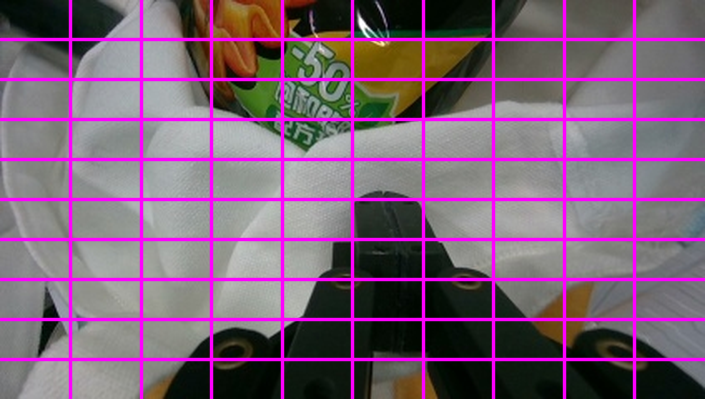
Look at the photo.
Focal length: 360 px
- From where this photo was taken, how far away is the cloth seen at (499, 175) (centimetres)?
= 11.3
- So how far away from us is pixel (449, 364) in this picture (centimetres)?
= 6.8
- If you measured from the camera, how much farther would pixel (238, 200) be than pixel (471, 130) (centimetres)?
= 2.2
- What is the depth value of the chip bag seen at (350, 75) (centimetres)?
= 13.0
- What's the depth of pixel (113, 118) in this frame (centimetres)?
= 14.6
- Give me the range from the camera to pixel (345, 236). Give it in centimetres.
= 11.6
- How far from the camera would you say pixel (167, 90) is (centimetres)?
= 14.6
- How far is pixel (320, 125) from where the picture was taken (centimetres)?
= 13.7
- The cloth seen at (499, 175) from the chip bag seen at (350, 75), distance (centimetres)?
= 6.2
